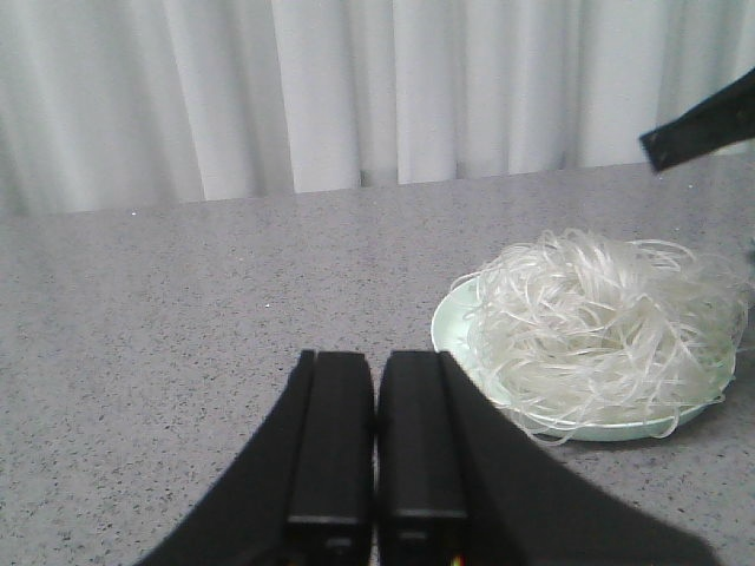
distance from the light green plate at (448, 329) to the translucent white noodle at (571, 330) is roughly 10.2 cm
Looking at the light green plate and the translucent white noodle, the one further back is the light green plate.
